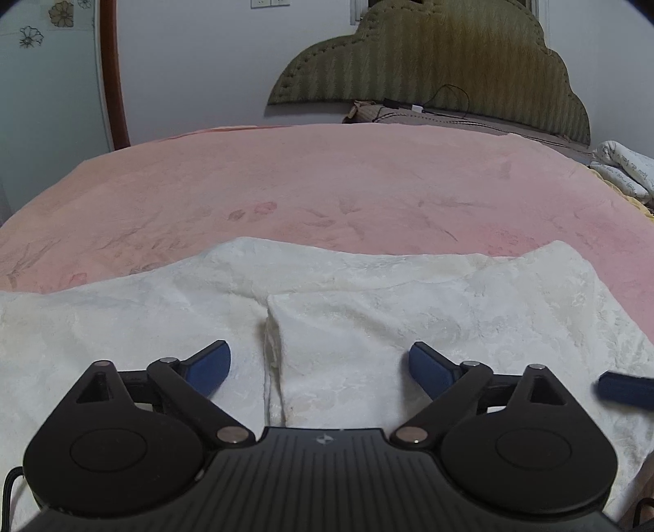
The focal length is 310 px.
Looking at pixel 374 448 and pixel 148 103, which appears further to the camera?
pixel 148 103

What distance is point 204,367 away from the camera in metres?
0.12

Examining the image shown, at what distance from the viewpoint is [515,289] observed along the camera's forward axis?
0.18 m

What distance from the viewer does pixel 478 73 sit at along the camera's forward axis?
3.770 feet

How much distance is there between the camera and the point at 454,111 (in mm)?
1279

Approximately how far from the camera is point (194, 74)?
1.07 meters

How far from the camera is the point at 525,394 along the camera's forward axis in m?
0.07

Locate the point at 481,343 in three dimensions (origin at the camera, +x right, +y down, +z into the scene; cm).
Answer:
(8.9, 3.8, 15.2)

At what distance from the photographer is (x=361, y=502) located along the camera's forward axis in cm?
4.1

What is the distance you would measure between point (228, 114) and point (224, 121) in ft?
0.13

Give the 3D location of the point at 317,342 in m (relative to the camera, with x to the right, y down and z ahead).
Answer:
(-0.003, 0.032, 0.147)

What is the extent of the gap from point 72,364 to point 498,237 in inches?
14.01

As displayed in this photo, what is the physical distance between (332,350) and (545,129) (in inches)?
80.62

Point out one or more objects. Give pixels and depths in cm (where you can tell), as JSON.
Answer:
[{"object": "white textured pants", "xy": [368, 310]}, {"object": "pink blanket", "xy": [327, 184], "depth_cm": 34.3}, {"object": "olive padded headboard", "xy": [449, 61], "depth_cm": 111.3}]

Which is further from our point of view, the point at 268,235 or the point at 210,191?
the point at 210,191

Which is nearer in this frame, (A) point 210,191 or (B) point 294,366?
(B) point 294,366

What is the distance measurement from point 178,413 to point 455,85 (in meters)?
1.64

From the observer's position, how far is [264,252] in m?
0.19
